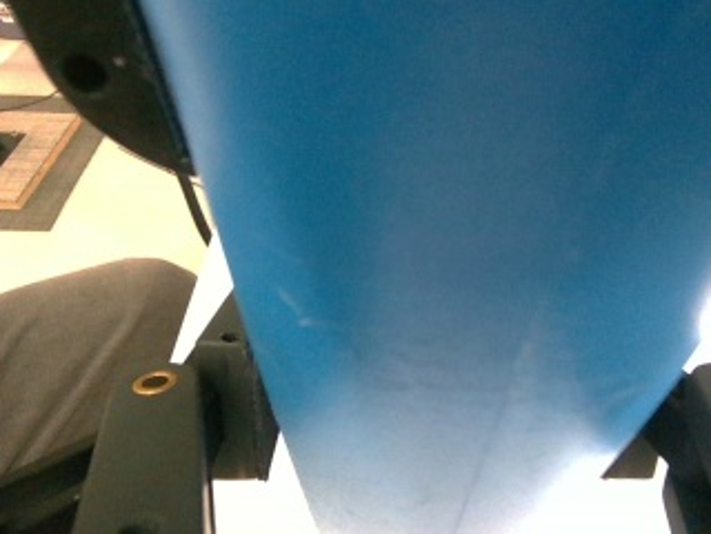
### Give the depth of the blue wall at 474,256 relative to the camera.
The depth is 41 millimeters.

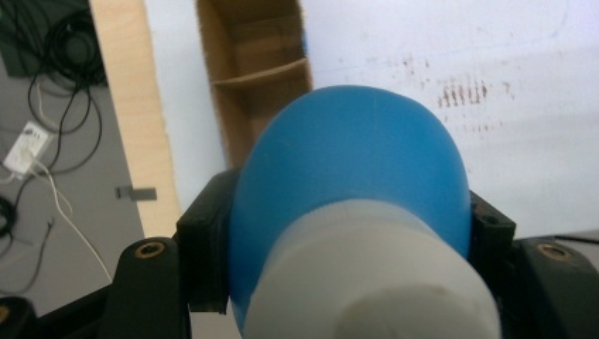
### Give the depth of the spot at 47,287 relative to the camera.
The depth is 1297 millimeters.

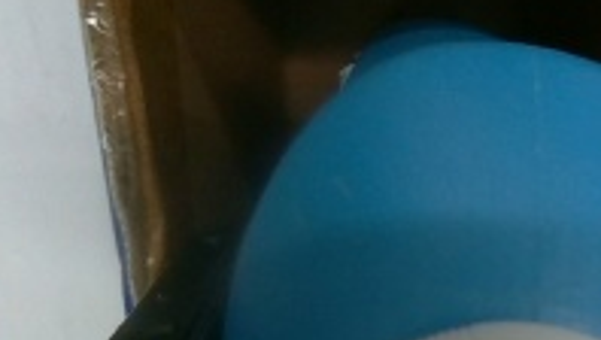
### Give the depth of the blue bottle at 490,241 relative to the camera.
The depth is 63 millimeters.

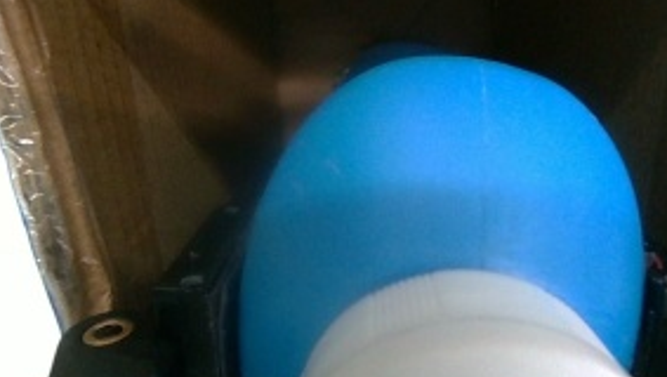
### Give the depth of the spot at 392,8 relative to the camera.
The depth is 209 millimeters.

